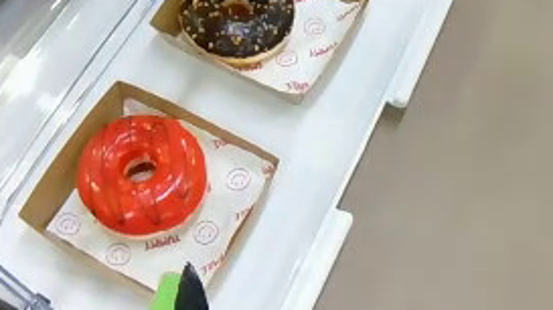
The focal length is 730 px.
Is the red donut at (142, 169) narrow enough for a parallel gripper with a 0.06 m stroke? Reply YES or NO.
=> NO
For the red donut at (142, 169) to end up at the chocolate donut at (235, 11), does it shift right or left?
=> Right
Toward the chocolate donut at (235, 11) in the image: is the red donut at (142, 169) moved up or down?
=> Up
